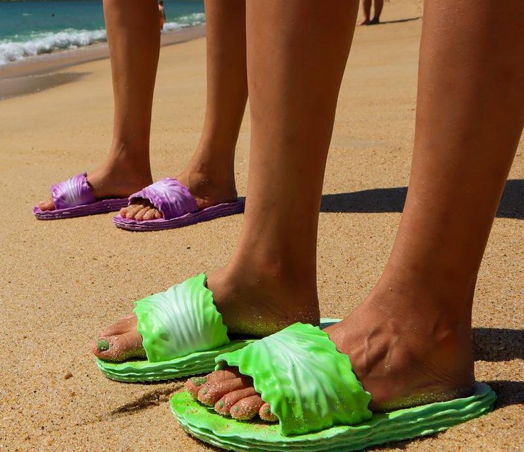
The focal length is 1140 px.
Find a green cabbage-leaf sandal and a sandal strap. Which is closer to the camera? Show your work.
Green cabbage-leaf sandal: at (314, 401), depth ≈ 100.4 cm
Sandal strap: at (180, 321), depth ≈ 116.2 cm
Depths: 100.4 < 116.2
Closer: green cabbage-leaf sandal
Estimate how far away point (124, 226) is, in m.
1.71
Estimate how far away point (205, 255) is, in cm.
155.2
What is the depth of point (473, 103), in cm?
95.9
